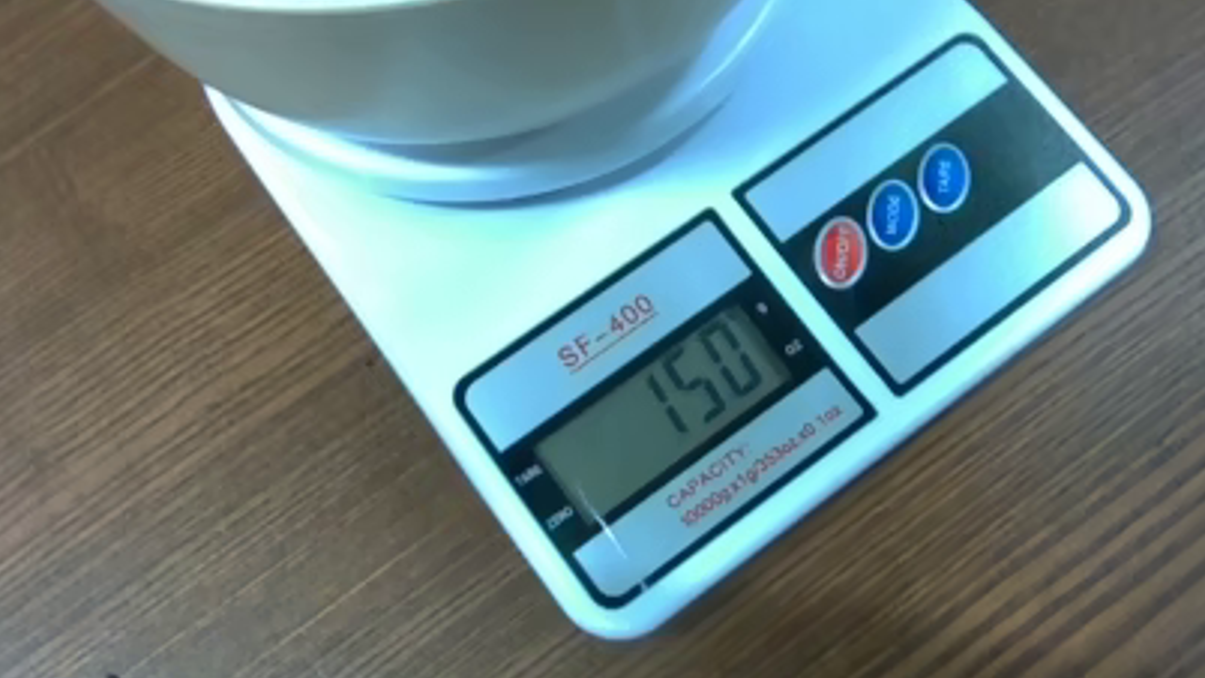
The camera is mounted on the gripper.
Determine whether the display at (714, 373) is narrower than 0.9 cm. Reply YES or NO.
NO
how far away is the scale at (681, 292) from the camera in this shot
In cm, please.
20 cm
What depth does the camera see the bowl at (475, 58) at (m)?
0.15 m
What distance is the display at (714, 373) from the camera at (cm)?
20 cm
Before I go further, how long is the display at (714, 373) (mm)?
51 mm
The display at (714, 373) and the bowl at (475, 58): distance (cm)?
8 cm
